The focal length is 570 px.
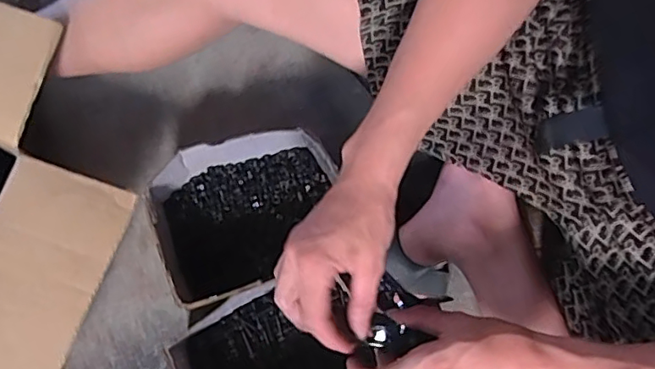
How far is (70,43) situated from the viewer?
0.62m

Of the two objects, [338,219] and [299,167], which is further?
[299,167]

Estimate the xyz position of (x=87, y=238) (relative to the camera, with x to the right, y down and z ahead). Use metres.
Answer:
(-0.237, 0.053, 0.561)

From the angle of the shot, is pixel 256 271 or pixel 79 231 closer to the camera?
pixel 79 231

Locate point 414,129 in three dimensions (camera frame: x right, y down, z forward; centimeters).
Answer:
(6.7, -4.2, 43.8)

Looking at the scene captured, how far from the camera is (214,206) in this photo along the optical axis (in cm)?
68.4

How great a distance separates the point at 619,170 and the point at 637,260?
72 millimetres

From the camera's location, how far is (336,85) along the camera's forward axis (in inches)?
29.12

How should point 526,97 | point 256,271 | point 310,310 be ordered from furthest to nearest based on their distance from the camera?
point 256,271, point 526,97, point 310,310

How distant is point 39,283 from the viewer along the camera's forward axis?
21.53 inches

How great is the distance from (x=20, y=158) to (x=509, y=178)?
477mm

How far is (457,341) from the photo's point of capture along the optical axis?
0.42m

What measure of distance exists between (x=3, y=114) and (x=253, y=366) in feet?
1.24

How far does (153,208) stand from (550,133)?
40.4 centimetres

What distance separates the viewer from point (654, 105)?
0.36 m

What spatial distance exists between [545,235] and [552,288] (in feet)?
0.19

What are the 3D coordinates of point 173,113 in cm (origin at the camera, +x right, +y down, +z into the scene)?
(-19.9, -9.1, 73.1)

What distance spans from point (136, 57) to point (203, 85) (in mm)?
142

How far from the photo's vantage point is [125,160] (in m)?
0.71

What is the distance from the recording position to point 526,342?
41.4cm

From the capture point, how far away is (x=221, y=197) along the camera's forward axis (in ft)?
2.25

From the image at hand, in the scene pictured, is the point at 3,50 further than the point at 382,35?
Yes

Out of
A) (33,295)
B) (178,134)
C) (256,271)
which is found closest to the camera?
(33,295)
